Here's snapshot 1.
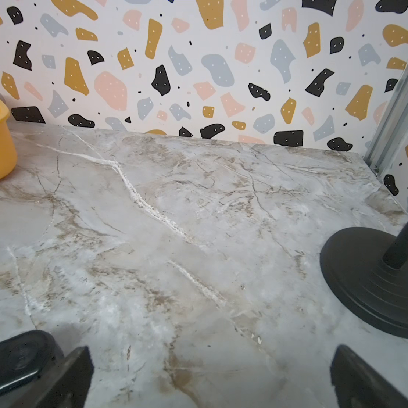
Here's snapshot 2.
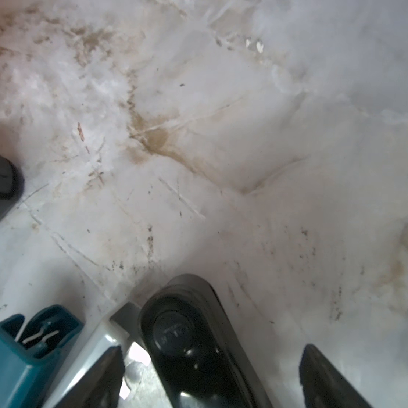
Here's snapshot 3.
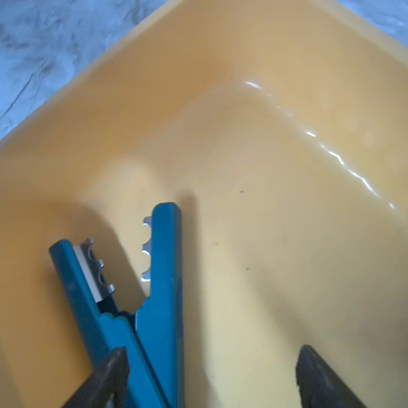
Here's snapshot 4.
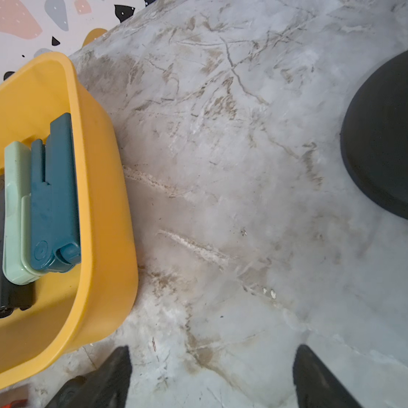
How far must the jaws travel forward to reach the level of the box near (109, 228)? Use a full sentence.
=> The approach-axis offset between the TCP and the box near (109, 228) is 8.7 centimetres.
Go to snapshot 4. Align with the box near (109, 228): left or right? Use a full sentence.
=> In the photo, the box near (109, 228) is found to the left of the gripper.
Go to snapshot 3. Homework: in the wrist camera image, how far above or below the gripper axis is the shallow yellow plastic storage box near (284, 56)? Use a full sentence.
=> On the wrist cam picture, the shallow yellow plastic storage box near (284, 56) is away from where the fingers aim, vertically, by 10.5 centimetres up.
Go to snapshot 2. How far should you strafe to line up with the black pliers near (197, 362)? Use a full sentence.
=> I need to move sideways to line up with the black pliers near (197, 362), and the move is 0.6 centimetres to the left.
